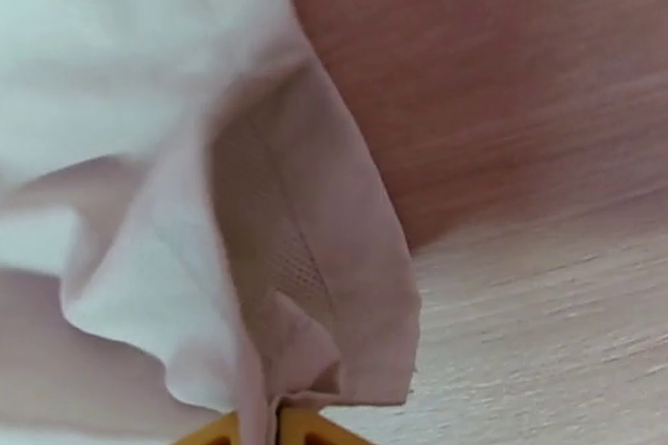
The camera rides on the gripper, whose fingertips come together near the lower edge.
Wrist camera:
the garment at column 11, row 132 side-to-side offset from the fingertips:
left: 3.1 inches
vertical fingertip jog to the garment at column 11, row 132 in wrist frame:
up: 0.6 inches
